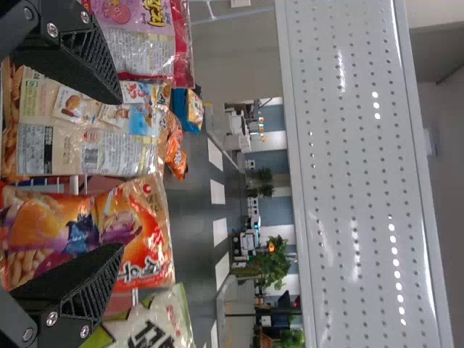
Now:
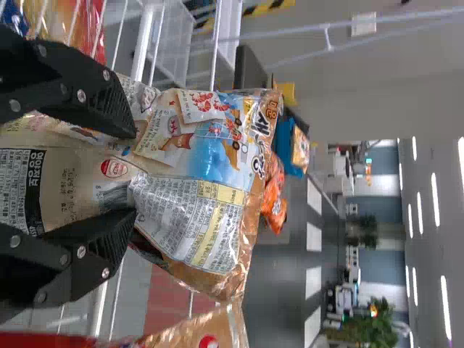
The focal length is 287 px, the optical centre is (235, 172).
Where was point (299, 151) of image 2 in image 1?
[193, 110]
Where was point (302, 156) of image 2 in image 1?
[196, 114]
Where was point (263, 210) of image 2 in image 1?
[167, 160]
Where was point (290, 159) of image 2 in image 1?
[186, 117]
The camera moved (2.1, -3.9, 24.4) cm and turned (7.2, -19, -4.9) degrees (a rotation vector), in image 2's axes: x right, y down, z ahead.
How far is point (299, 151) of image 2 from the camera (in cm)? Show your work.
Match in image 1: (193, 110)
Lens distortion: small
Without the rotation = (193, 110) rotated by (-7.2, 19, 4.9) degrees = (293, 148)
Disparity in x = 293 - 299 = -6 px, too small to triangulate
Depth: about 137.8 cm
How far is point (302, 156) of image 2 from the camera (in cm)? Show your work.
Match in image 1: (196, 114)
Lens distortion: small
Without the rotation = (196, 114) rotated by (-7.2, 19, 4.9) degrees = (296, 152)
Disparity in x = 296 - 302 = -6 px, too small to triangulate
Depth: about 140.3 cm
